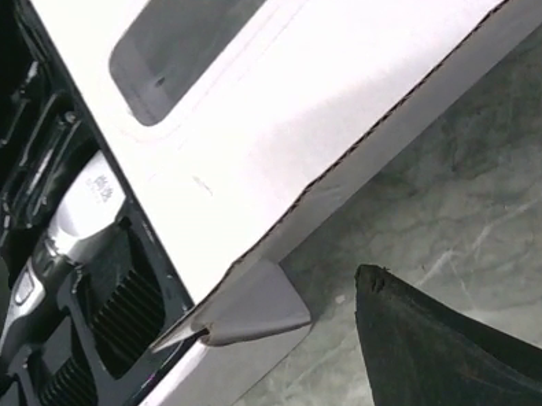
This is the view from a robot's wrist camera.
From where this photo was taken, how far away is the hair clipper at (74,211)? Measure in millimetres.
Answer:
269 mm.
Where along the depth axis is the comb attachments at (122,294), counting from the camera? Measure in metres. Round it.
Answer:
0.24 m.
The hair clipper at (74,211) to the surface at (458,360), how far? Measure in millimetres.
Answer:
213 mm.
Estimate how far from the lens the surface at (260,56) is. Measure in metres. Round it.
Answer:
0.19 m.
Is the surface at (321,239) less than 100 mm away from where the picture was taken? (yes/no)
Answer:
No.
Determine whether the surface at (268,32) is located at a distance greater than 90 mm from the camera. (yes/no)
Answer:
Yes.
